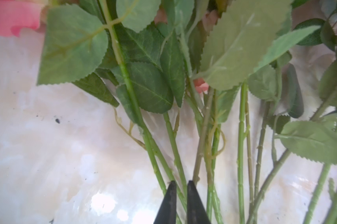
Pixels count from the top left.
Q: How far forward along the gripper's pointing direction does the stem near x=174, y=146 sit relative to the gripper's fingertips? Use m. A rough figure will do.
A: 0.04 m
